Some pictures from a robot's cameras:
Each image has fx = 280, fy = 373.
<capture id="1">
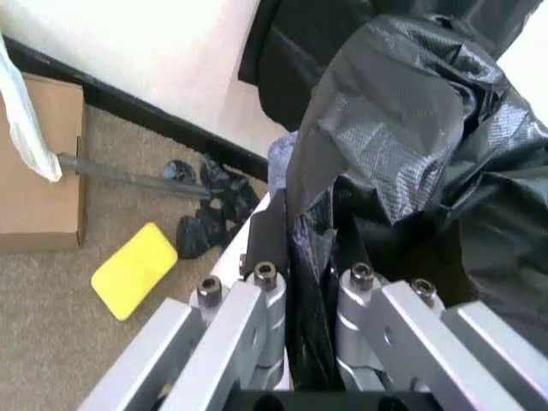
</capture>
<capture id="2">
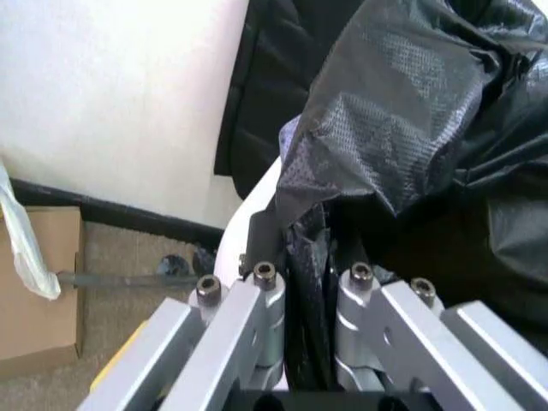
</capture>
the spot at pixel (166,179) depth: 50.2 centimetres
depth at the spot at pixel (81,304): 45.2 centimetres
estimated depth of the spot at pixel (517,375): 5.8 centimetres
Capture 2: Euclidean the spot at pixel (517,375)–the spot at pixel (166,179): 51.1 centimetres
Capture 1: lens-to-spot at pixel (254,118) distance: 51.2 centimetres
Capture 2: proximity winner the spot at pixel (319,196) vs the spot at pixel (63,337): The spot at pixel (319,196)
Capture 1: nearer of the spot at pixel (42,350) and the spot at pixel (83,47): The spot at pixel (42,350)
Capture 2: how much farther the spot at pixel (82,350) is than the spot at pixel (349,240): 34.3 centimetres
